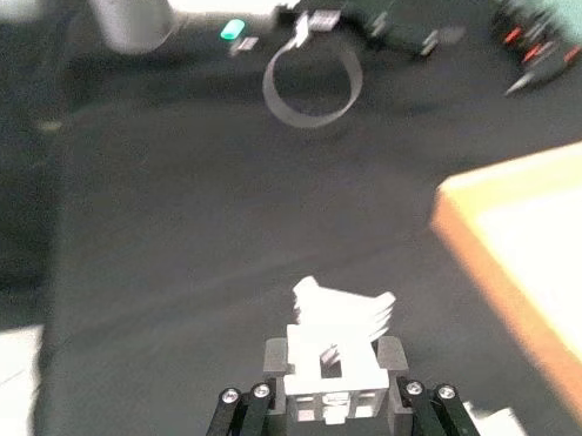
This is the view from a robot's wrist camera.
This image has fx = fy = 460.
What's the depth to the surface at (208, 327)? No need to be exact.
0.30 m

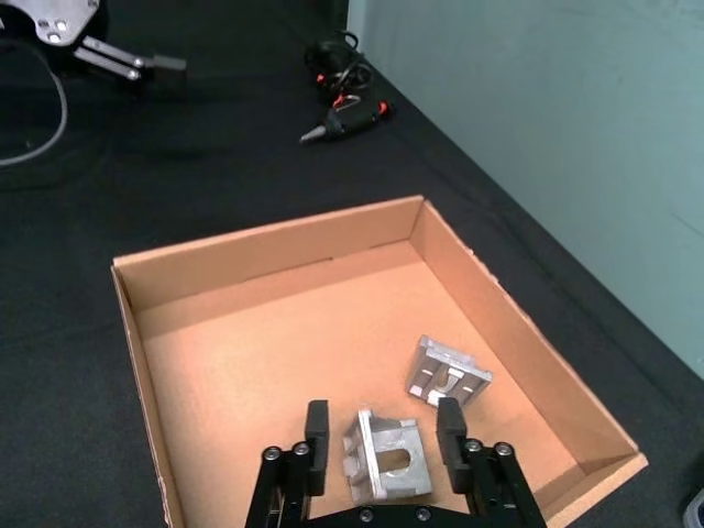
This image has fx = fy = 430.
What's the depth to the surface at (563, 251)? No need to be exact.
0.36 m

